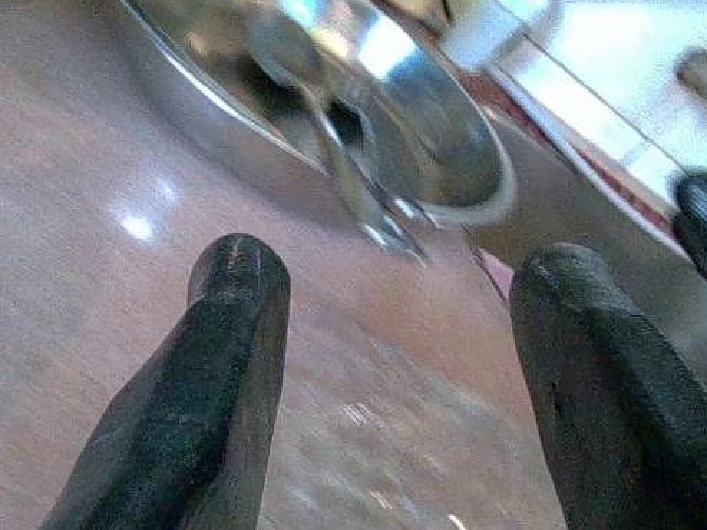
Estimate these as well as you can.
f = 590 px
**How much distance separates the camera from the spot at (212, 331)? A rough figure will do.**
7 cm.

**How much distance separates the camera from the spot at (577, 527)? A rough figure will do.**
7 cm.

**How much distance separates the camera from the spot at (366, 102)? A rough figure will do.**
27 cm.

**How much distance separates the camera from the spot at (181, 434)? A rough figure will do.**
6 cm.

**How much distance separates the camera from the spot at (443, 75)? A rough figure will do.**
27 cm.

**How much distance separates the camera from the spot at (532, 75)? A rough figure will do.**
54 cm.

